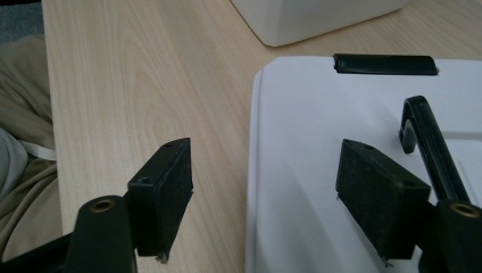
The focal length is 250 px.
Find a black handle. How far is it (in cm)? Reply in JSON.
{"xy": [424, 130], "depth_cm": 8.7}
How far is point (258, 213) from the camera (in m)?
0.127
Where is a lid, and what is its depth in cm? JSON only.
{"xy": [318, 114], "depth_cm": 15.2}
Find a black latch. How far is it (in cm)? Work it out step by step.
Position in the image: (384, 64)
Edges: (334, 63), (434, 65)
Size in pixels = sqrt((434 - 334)**2 + (65 - 63)**2) = 100 px
Physical size ~ 6.8 cm
Distance = focal length * physical size / size in pixels = 250 * 6.8 / 100 = 17.0 cm
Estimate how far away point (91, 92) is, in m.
0.197
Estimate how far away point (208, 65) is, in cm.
21.0
